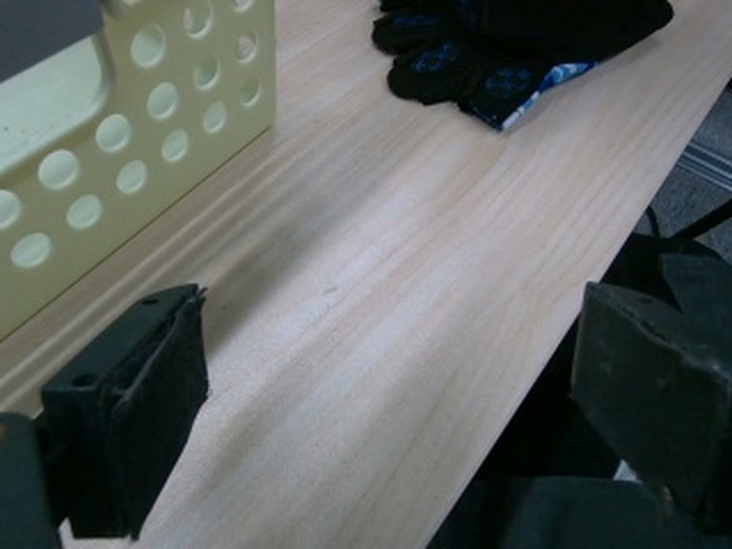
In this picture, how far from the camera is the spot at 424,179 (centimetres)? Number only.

16.7

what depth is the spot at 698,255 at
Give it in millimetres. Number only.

264

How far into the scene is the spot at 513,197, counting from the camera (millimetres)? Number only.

167

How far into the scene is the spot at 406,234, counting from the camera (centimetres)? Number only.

15.5

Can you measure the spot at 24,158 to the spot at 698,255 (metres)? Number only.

0.296

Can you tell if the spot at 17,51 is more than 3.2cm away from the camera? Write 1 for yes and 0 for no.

1

